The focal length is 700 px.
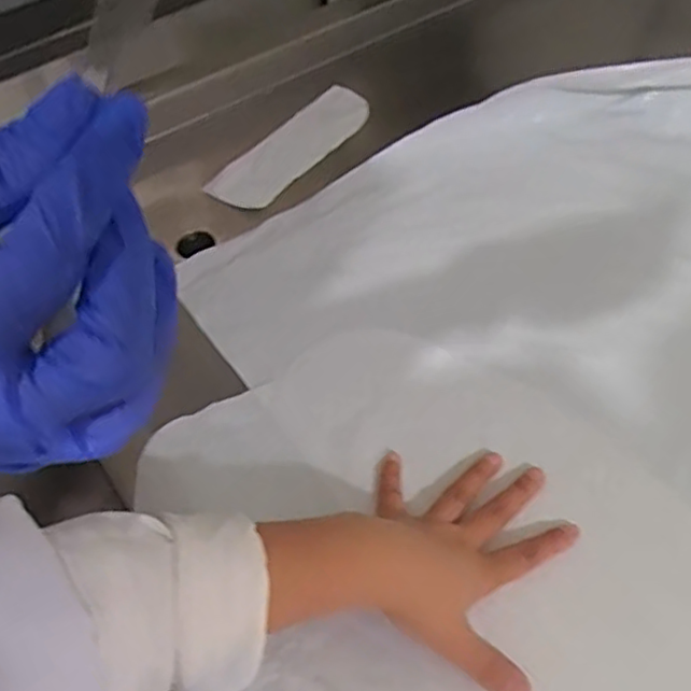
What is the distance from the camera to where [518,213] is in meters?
0.636

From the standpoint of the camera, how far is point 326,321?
58.0cm

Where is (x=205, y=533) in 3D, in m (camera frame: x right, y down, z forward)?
(-0.065, 0.086, 0.323)

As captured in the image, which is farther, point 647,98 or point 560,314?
point 647,98

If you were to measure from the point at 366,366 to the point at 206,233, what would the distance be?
21.1cm

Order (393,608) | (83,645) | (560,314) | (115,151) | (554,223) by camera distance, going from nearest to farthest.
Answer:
(115,151) < (83,645) < (393,608) < (560,314) < (554,223)

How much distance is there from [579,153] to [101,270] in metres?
0.605

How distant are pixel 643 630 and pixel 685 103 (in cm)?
53.4

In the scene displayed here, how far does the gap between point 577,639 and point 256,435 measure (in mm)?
244

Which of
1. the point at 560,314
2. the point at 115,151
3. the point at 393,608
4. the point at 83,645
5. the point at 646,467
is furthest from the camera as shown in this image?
the point at 560,314

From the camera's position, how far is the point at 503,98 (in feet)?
2.262

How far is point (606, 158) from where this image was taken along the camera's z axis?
2.205 feet

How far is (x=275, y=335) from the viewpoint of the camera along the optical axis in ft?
1.867

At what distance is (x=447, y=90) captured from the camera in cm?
101.5

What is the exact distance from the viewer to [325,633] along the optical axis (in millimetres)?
393

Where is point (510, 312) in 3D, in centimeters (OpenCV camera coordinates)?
(13.5, -2.7, 57.5)

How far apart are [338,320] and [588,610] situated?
284mm

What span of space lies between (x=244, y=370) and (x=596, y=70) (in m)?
0.447

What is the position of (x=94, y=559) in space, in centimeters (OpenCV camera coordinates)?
(-10.3, 8.8, 28.9)

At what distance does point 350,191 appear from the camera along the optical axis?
660mm

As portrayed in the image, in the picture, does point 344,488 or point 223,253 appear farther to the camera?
point 223,253

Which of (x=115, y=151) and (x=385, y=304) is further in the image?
(x=385, y=304)

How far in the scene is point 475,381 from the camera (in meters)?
0.539
